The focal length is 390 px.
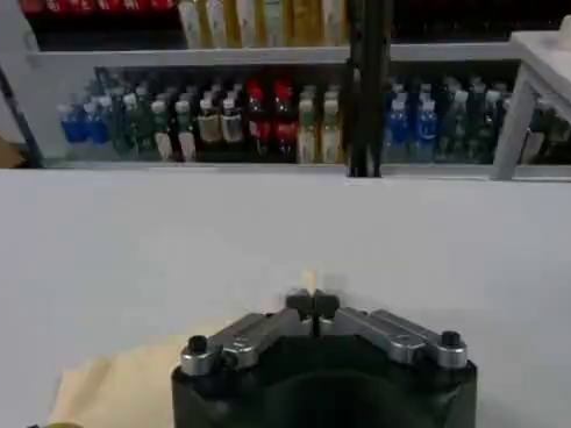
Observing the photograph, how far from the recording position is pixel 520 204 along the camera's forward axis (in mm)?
285

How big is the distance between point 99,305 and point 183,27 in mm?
949

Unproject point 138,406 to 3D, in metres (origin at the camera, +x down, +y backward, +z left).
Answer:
(0.088, -0.177, 0.067)

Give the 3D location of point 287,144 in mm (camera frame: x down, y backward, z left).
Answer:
(-200, -1122, -8)

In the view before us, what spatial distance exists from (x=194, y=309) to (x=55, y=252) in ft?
0.40

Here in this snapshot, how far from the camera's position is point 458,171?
41.12 inches

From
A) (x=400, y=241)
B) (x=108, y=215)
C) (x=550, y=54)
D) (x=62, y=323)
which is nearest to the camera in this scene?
(x=62, y=323)

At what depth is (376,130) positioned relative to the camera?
1.00 meters

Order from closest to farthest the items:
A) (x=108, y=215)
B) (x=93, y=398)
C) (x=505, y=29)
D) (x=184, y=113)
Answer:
(x=93, y=398), (x=108, y=215), (x=505, y=29), (x=184, y=113)

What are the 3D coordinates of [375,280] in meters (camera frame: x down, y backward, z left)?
(0.041, -0.231, -0.054)

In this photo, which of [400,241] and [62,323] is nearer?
[62,323]

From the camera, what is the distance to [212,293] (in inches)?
9.13

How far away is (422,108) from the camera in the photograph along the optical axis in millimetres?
1022

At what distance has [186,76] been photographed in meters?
1.23

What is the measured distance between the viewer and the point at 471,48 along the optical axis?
2.959 feet

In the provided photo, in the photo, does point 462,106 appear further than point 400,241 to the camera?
Yes

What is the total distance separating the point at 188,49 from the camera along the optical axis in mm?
1009

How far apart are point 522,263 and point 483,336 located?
0.07 m

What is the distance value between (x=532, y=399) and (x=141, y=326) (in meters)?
0.20

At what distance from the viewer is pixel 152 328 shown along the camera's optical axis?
214 millimetres

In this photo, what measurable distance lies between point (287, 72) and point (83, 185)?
36.51 inches

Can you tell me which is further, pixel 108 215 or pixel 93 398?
pixel 108 215

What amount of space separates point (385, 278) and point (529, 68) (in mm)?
692
